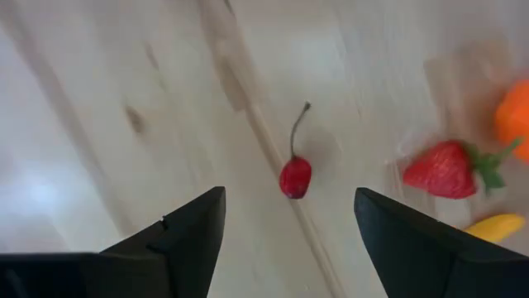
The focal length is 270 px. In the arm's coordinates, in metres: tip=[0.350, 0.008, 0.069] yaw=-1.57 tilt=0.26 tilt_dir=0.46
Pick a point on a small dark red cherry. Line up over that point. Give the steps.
Small dark red cherry: pixel (295, 175)
Where the gripper would land: (294, 174)
Gap right in the picture ≈ 0.000 m
Gap up in the picture ≈ -0.001 m
Picture right, in the arm's axes = (cos(yaw), sin(yaw)) = (cos(-1.57), sin(-1.57)) = (0.001, -1.000)
Picture up, in the arm's axes = (-sin(yaw), cos(yaw)) = (1.000, 0.001)
Move = gap right × picture right + gap up × picture up = 0.000 × (0.001, -1.000) + (-0.001) × (1.000, 0.001) = (-0.001, 0.000) m
Goal = tip + move = (0.350, 0.008) + (-0.001, 0.000) = (0.349, 0.008) m
Distance to move = √((-0.001)² + 0.000²) = 0.001 m
Lined up to begin with (within 0.02 m)? 0.001 < 0.02, so yes
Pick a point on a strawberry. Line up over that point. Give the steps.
Strawberry: pixel (448, 169)
Where the gripper would land: (294, 174)
Gap right in the picture ≈ 0.079 m
Gap up in the picture ≈ 0.007 m
Picture right, in the arm's axes = (cos(yaw), sin(yaw)) = (cos(-1.57), sin(-1.57)) = (0.001, -1.000)
Picture up, in the arm's axes = (-sin(yaw), cos(yaw)) = (1.000, 0.001)
Move = gap right × picture right + gap up × picture up = 0.079 × (0.001, -1.000) + 0.007 × (1.000, 0.001) = (0.007, -0.079) m
Goal = tip + move = (0.350, 0.008) + (0.007, -0.079) = (0.357, -0.071) m
Distance to move = √(0.007² + (-0.079)²) = 0.079 m
Lined up to begin with (within 0.02 m)? 0.079 ≥ 0.02, so no
